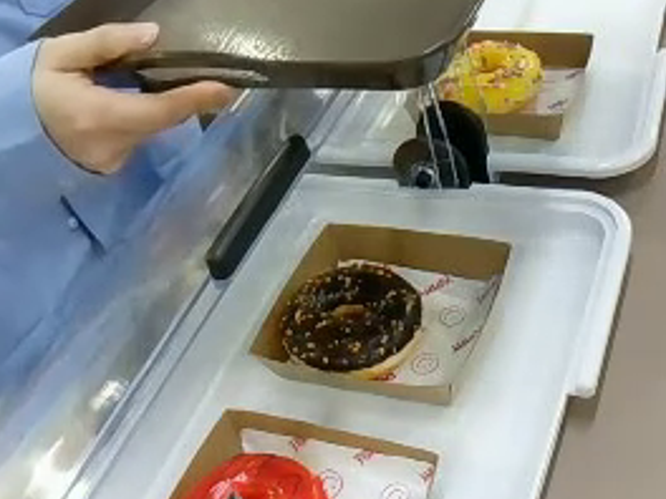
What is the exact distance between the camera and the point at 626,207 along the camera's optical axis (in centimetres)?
65.4

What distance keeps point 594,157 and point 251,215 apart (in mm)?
364

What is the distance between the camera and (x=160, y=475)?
56.0cm

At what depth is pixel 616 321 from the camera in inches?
22.68

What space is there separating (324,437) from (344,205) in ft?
0.714

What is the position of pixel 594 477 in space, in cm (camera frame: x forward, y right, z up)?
(49.5, 14.7, -13.1)

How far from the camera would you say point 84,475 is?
34.6cm

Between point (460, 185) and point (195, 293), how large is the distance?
31.5 cm

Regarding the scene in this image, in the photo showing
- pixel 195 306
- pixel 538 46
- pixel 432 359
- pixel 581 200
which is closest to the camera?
pixel 195 306

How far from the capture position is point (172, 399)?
61.0cm

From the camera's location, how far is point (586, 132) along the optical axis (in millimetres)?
717

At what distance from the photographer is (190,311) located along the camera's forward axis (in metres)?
0.399

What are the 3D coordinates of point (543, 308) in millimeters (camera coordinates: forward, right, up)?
(591, 138, -39)

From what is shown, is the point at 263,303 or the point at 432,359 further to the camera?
the point at 263,303

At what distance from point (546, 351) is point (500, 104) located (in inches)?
10.40

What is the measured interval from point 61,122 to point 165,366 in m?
0.153

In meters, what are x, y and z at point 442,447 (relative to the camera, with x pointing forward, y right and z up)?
(0.529, 0.064, -0.117)

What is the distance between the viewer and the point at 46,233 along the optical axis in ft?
2.364

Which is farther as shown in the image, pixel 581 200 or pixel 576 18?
pixel 576 18

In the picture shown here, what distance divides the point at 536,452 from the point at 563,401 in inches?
1.34

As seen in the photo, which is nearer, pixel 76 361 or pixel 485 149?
pixel 76 361

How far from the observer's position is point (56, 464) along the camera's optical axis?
1.171ft

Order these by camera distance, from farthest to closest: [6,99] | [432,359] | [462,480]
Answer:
[432,359] > [462,480] > [6,99]
